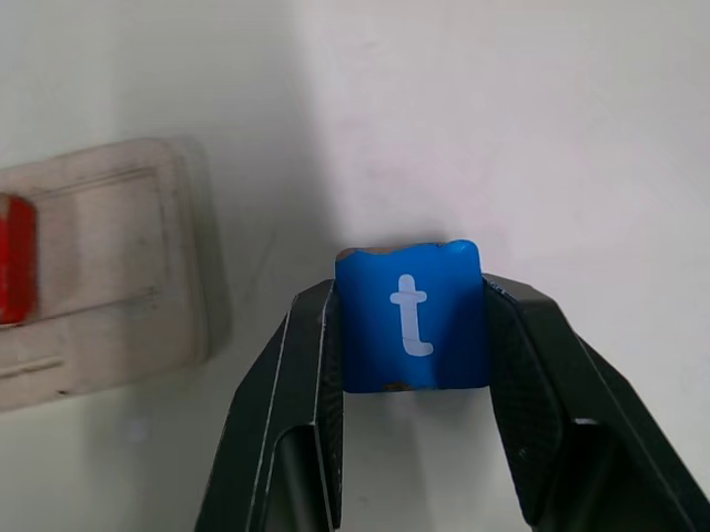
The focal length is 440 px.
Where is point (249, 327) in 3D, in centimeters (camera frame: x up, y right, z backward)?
(-1.6, -2.5, -11.0)

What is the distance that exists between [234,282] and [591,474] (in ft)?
0.280

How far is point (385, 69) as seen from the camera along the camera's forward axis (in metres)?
0.128

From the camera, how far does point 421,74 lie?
12.7cm

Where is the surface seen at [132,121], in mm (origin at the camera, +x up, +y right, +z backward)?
(42, -63, -126)

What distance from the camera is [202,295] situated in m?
0.111

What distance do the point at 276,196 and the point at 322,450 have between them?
0.075m

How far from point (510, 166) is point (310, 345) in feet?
0.264

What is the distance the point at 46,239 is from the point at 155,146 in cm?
3.8

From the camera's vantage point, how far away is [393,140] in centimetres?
12.3

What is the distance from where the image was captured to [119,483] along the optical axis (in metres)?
0.104

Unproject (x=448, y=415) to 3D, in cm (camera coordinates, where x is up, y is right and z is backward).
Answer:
(-3.5, 2.4, -10.3)

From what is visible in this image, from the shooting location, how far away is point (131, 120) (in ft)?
0.414

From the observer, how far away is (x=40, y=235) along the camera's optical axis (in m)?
0.115

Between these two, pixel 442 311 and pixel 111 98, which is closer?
pixel 442 311

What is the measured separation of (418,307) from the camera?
92 mm

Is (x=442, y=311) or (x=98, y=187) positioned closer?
(x=442, y=311)

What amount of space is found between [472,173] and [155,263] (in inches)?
3.42

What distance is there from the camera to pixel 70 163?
12.0cm

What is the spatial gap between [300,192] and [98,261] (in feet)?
0.182
